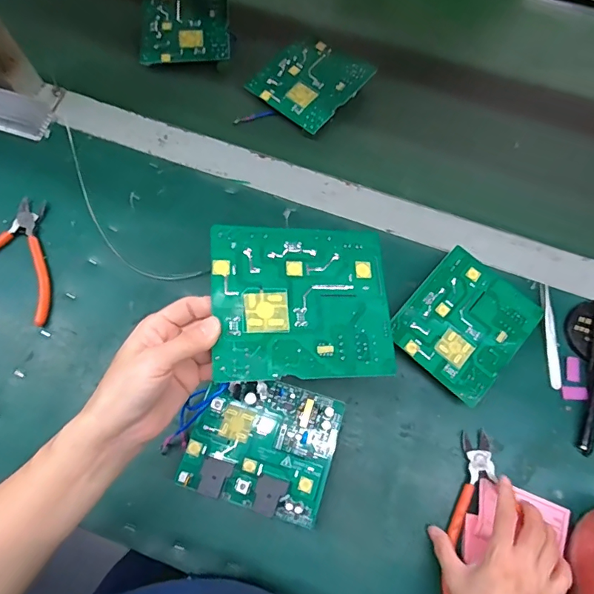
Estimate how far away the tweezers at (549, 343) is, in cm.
47.0
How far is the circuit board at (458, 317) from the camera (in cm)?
46.3
